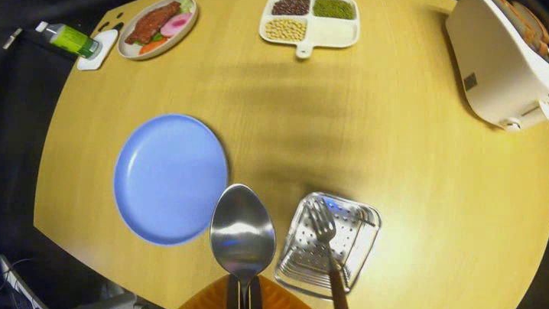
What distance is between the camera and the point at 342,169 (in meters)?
0.30

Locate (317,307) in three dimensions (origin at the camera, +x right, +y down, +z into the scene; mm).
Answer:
(62, 218, 259)

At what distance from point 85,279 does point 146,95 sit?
135.2 cm

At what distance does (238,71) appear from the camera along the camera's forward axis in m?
0.38

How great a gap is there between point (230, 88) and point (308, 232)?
26.5 cm

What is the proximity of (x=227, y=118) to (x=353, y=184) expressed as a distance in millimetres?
205

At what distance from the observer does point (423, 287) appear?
0.785ft

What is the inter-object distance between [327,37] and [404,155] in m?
0.23

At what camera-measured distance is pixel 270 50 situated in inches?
14.78

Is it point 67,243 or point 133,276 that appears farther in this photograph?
point 67,243

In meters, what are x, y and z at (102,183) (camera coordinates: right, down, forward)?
(-0.323, 0.054, 0.392)

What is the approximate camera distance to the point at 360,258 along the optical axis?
25.9 cm

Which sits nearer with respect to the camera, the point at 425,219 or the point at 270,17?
the point at 425,219

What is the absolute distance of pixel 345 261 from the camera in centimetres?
26.3

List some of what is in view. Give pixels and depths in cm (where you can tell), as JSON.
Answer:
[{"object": "white toaster", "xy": [505, 68]}, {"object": "wooden worktop", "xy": [401, 149], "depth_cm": 29.3}]

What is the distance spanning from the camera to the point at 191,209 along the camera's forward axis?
1.099 feet

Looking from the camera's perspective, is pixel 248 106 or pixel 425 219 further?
pixel 248 106

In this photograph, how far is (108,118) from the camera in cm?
42.4
